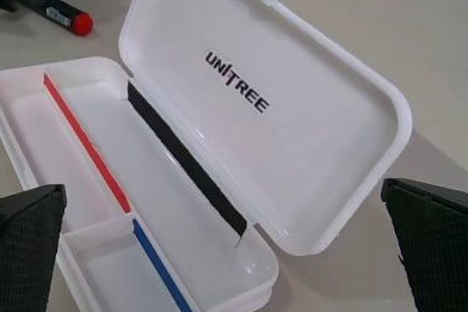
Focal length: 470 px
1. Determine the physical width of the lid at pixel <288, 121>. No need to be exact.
9cm
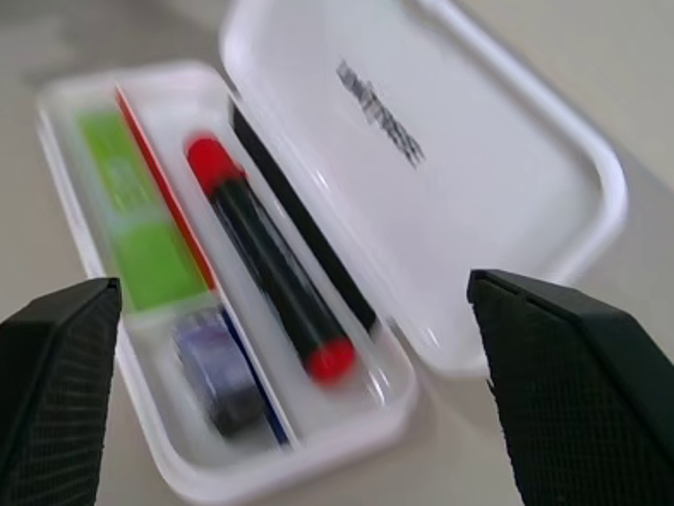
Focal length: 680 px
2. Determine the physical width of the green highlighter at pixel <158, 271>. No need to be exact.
3cm
